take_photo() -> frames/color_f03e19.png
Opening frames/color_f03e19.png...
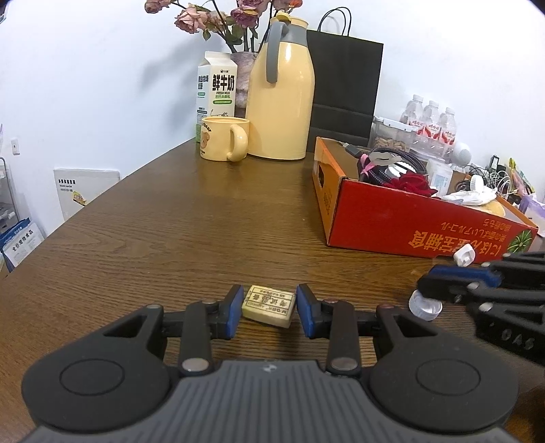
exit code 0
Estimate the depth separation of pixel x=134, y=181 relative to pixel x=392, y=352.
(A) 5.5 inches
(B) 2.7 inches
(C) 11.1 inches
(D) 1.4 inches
(C) 11.1 inches

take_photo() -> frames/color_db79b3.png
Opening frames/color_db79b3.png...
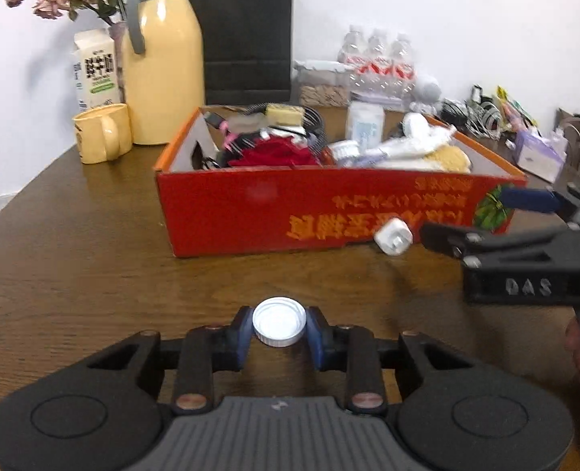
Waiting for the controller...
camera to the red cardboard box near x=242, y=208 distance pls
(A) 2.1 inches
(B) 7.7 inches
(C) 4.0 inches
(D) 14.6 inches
(B) 7.7 inches

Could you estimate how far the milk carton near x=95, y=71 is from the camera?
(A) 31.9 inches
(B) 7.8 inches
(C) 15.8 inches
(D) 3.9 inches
(C) 15.8 inches

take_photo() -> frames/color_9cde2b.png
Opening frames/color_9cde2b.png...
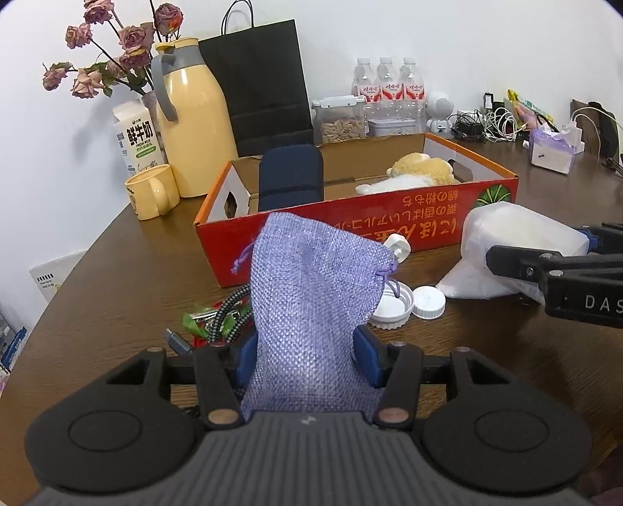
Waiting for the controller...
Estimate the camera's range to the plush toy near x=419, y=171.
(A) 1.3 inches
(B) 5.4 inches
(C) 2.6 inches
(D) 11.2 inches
(D) 11.2 inches

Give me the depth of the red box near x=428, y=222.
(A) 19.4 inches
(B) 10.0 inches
(B) 10.0 inches

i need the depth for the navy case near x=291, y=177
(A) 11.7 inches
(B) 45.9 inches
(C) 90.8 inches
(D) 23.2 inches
(A) 11.7 inches

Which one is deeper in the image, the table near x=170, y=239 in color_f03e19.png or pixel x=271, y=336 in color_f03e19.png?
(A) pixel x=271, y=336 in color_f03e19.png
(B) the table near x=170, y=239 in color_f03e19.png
(B) the table near x=170, y=239 in color_f03e19.png

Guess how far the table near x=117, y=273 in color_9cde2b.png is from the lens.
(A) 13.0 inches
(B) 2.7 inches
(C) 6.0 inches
(A) 13.0 inches

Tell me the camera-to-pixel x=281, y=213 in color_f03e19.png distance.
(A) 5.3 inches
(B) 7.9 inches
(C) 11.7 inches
(C) 11.7 inches

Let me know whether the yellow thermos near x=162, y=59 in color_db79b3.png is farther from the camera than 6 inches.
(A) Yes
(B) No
(A) Yes

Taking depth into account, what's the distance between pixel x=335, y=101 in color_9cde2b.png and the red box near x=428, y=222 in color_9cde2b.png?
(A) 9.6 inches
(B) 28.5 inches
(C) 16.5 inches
(C) 16.5 inches

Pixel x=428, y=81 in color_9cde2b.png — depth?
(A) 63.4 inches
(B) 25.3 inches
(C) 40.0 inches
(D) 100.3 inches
(B) 25.3 inches

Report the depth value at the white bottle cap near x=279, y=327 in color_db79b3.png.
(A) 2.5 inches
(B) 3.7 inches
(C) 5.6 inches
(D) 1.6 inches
(C) 5.6 inches

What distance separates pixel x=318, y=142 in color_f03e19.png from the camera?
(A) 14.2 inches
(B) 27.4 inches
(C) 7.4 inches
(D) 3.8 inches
(A) 14.2 inches

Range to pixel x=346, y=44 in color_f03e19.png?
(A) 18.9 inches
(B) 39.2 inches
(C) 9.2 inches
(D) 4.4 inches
(A) 18.9 inches

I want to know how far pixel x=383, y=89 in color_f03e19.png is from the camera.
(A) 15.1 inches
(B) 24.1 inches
(B) 24.1 inches

